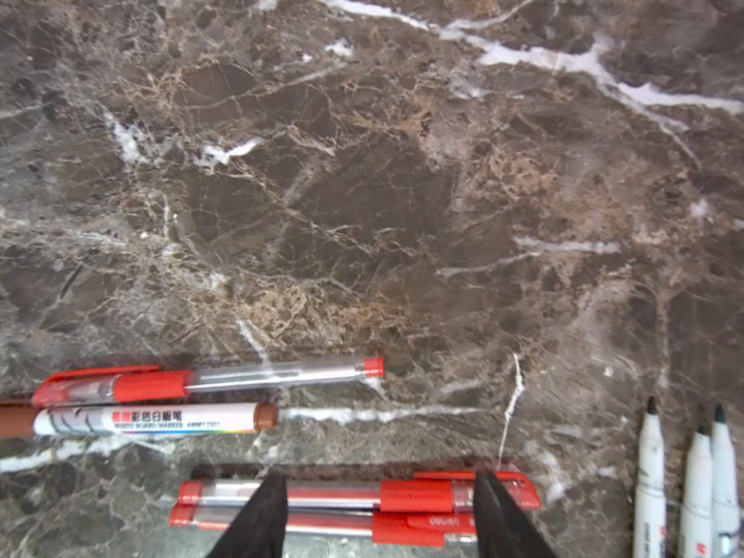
Please estimate the fingertips' distance from the red pen at (x=109, y=385). In mm, please. Number only.
Answer: 126
What side-to-side motion aligns the claw with the marker at (x=650, y=501)? In mm, please. Number only. Use signs: + is left.
Answer: -112
how much further forward from fingertips to the marker at (x=650, y=501)
In mm, please. Number only.
Answer: 26
